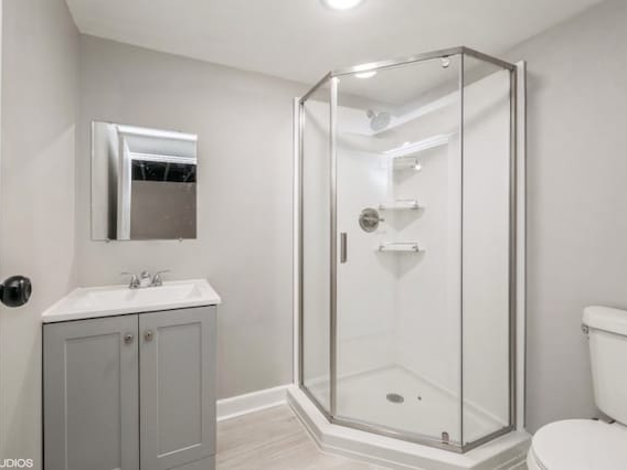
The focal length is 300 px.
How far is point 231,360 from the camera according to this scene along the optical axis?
202 centimetres

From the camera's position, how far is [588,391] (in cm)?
156

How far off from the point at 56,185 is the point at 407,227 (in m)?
2.13

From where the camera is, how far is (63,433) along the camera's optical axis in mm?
1175

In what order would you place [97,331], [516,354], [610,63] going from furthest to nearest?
[516,354]
[610,63]
[97,331]

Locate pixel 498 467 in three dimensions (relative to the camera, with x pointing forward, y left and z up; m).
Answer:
(1.58, -0.94, -1.19)

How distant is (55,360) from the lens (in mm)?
1159

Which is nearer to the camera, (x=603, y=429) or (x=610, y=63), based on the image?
(x=603, y=429)

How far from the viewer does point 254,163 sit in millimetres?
2093

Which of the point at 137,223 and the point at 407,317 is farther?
the point at 407,317

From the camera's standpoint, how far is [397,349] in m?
2.37

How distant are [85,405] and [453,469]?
172 cm

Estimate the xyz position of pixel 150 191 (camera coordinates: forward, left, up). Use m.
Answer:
(1.80, 1.02, 0.27)

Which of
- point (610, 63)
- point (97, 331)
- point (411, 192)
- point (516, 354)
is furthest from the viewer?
point (411, 192)

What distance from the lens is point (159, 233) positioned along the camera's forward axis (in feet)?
5.95

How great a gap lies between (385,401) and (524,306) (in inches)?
41.5

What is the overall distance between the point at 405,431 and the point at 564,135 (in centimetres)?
180

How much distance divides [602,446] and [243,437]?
1.69 meters

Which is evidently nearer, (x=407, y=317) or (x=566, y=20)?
(x=566, y=20)

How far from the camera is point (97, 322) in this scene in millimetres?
1229

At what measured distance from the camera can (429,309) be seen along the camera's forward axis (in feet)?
7.36

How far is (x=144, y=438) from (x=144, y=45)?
7.03ft

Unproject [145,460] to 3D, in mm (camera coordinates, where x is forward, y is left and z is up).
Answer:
(1327, 775, -1035)
